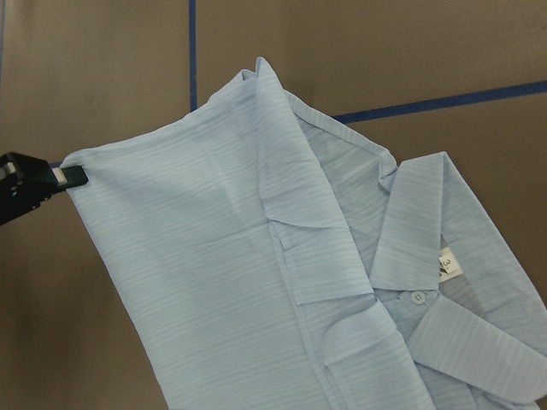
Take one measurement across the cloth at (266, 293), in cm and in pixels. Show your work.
Physical size ~ 35.0 cm
Edges: (146, 350), (473, 197)
Size in pixels = sqrt((473 - 146)**2 + (350 - 197)**2) = 361 px
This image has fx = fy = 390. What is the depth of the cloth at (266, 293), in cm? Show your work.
Distance = focal length * physical size / size in pixels = 390 * 35.0 / 361 = 37.8 cm
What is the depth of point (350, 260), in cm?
35.4
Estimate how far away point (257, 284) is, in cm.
38.5
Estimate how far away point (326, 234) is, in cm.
36.5
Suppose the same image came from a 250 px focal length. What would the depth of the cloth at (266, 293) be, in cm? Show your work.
Distance = focal length * physical size / size in pixels = 250 * 35.0 / 361 = 24.2 cm
